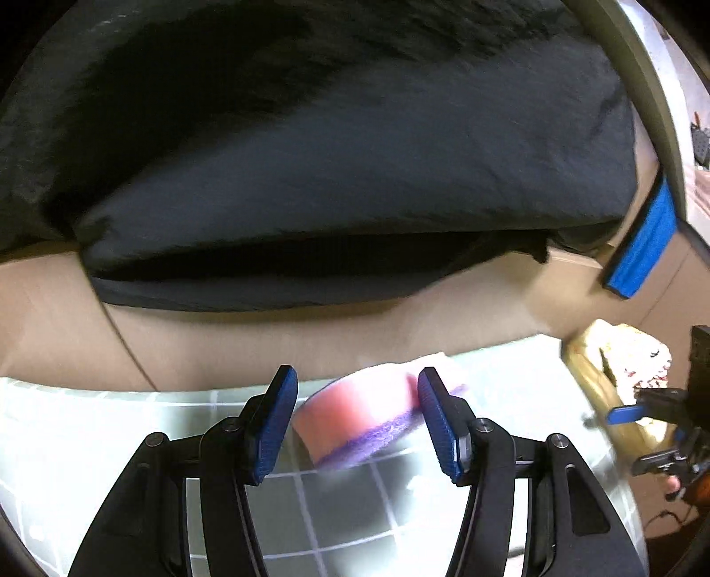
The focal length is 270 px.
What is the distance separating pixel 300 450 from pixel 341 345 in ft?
0.225

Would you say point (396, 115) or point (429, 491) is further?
point (429, 491)

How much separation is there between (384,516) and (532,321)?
8.89 inches

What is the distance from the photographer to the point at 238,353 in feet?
0.490

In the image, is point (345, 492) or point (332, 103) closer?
point (332, 103)

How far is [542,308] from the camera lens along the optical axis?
0.745 ft

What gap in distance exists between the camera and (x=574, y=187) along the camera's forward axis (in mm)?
76

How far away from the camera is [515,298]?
19.5 cm

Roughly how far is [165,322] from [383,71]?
0.495ft

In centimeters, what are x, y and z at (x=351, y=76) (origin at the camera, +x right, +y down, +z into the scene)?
(-0.1, -6.6, 6.1)

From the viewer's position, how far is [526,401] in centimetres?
18.3

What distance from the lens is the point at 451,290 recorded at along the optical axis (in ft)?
0.536

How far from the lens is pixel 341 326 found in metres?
0.157

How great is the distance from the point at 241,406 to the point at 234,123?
0.139 meters

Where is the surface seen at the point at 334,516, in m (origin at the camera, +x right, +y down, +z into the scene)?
(-0.010, 0.109, 0.105)

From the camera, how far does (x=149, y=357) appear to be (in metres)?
0.133

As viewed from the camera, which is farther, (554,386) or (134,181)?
(554,386)

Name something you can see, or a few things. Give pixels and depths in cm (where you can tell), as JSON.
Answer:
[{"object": "green checked cloth", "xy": [88, 426]}, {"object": "bag", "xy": [621, 355]}, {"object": "cardboard wall", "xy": [222, 346], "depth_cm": 14.4}, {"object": "black garment", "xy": [333, 156]}]
